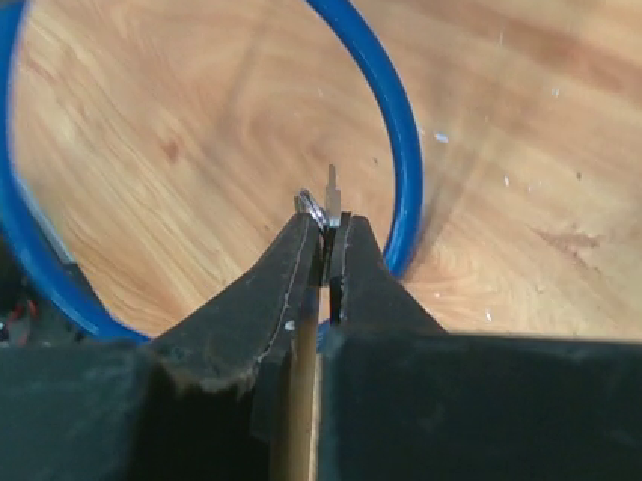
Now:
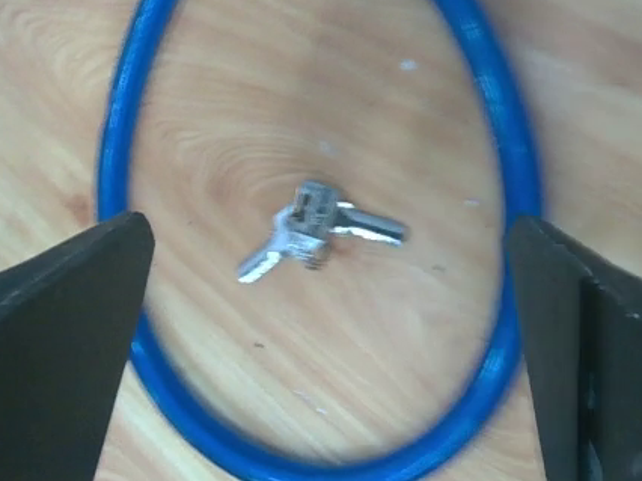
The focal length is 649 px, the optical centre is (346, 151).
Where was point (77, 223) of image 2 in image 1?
[168, 160]
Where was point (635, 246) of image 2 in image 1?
[484, 133]
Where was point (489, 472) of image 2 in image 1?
hidden
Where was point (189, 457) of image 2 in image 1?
hidden
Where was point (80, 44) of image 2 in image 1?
[188, 44]
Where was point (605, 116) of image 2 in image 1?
[473, 56]
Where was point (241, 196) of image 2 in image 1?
[268, 129]
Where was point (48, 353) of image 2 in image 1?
on the gripper
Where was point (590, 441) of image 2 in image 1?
on the gripper
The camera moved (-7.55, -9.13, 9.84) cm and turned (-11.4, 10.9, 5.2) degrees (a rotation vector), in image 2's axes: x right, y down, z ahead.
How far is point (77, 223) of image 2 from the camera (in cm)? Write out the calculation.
In image 1: (168, 160)
Lens distortion: small
Corrected for the turn = (168, 160) rotated by (11.4, -10.9, -5.2) degrees = (17, 49)
Shift in y = 49 - 223 = -174 px
Pixels from centre = 49 - 151 = -102 px
Depth = (focal length * move down - pixels from centre * move ahead) / shift = (649 * (-9.13) - (-102) * 9.84) / (-174) = (-5925.37 - (-1003.68)) / (-174) = -4921.69 / (-174) = 28.3 cm
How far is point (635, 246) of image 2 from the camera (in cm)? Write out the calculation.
In image 1: (484, 133)
Lens distortion: small
Corrected for the turn = (484, 133) rotated by (11.4, -10.9, -5.2) degrees = (352, -4)
Shift in x = 352 - 635 = -283 px
Pixels from centre = 352 - 346 = 6 px
Depth = (focal length * move right - pixels from centre * move ahead) / shift = (649 * (-7.55) - 6 * 9.84) / (-283) = (-4899.95 - 59.04) / (-283) = -4958.99 / (-283) = 17.5 cm
